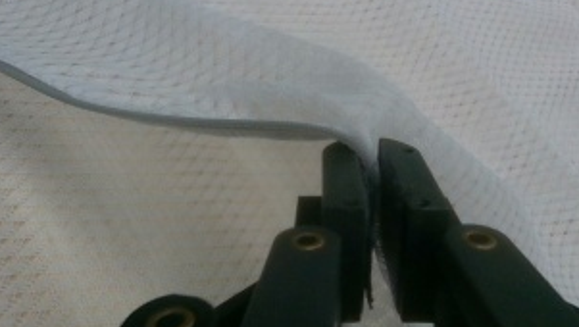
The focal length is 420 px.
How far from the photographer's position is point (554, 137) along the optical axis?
22.7 cm

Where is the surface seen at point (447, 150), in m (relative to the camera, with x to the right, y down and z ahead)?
(0.077, -0.006, 0.199)

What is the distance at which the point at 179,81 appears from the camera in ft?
0.57

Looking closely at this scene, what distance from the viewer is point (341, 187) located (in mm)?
84

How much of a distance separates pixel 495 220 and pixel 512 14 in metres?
0.15

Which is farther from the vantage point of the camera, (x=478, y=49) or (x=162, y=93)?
(x=478, y=49)

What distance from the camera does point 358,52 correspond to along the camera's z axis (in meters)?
0.22

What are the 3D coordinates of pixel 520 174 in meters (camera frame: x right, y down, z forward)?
(0.124, 0.006, 0.214)

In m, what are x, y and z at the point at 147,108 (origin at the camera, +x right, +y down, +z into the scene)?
(-0.056, -0.022, 0.172)

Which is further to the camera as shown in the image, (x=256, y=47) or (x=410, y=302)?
(x=256, y=47)

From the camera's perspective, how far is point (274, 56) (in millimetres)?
183

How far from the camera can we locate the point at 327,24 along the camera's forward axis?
226 millimetres

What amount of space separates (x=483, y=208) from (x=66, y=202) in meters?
0.18

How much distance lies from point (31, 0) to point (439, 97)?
201mm

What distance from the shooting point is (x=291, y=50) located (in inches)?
7.35

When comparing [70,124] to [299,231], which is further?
[70,124]

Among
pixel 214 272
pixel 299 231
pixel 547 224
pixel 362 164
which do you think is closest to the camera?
pixel 299 231

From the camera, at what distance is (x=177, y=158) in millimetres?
182

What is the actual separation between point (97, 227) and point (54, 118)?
0.05m

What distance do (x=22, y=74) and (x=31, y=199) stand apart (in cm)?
5.2

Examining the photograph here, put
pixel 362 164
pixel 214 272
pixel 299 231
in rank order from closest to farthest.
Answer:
pixel 299 231 < pixel 362 164 < pixel 214 272

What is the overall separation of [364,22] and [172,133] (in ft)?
0.41

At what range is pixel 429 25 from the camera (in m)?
0.24
